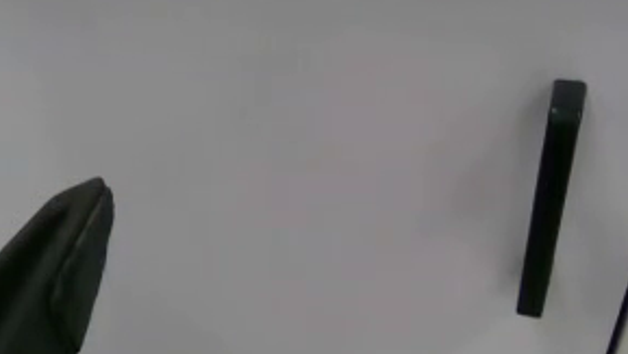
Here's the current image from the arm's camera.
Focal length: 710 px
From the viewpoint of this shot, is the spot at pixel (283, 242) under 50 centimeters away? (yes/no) yes
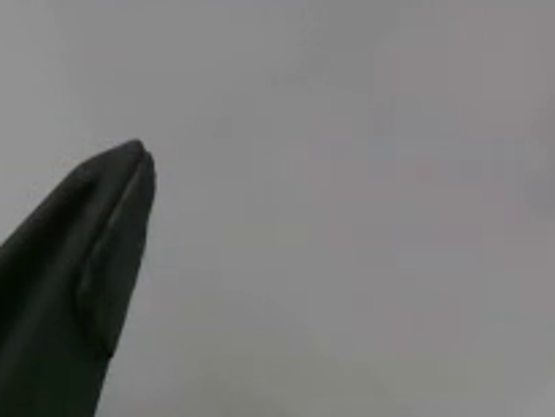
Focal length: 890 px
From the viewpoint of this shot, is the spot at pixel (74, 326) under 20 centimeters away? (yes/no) yes
